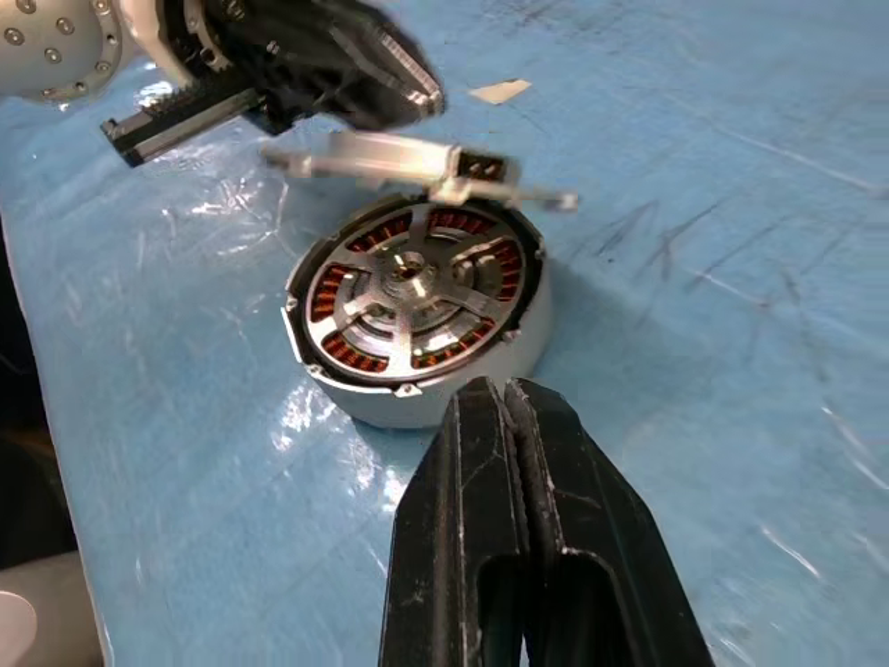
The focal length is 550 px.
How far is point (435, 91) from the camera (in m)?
0.127
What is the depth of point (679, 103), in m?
0.267
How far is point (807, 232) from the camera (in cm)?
20.1
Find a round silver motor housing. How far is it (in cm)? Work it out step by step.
Position in the image: (427, 298)
Endpoints: (305, 368), (540, 241)
Apparent size = √((540 - 305)² + (368 - 241)²) = 267 px
True size ≈ 8.7 cm
Distance from the camera = focal length · true size / apparent size = 550 · 8.7 / 267 = 17.9 cm
